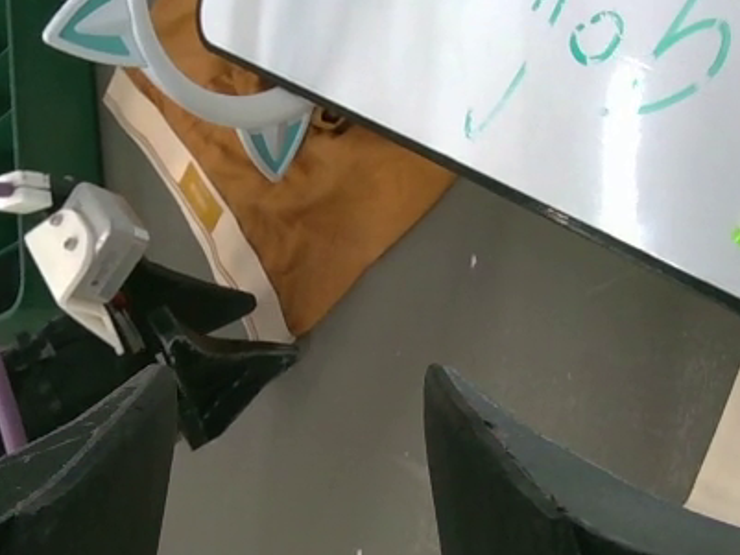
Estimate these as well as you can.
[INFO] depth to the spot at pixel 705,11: 26 cm
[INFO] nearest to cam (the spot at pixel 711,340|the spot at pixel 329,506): the spot at pixel 711,340
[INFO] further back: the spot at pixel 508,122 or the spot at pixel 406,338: the spot at pixel 406,338
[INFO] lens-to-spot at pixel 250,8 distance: 45 cm
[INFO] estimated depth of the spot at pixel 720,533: 7 cm
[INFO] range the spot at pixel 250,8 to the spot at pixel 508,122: 21 cm
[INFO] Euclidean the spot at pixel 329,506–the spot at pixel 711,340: 24 cm
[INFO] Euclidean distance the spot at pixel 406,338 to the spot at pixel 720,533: 34 cm
